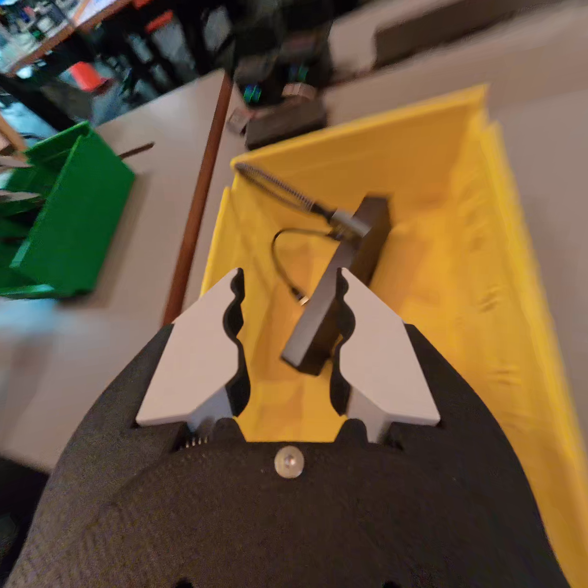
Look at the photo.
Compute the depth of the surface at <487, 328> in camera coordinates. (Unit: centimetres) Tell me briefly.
From where the picture was taken, the surface at <487, 328> is about 16.5 centimetres away.
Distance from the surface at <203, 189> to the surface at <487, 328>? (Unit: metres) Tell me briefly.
Between the surface at <487, 328> and the surface at <203, 189>, the distance is 0.426 metres.
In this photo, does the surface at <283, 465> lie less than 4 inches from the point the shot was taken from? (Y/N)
Y
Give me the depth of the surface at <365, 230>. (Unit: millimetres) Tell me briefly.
The camera is separated from the surface at <365, 230> by 183 millimetres.
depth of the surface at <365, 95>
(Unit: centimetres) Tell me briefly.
From where the picture was taken, the surface at <365, 95> is about 35.9 centimetres away.
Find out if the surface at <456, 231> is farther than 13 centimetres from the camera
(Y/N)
Y
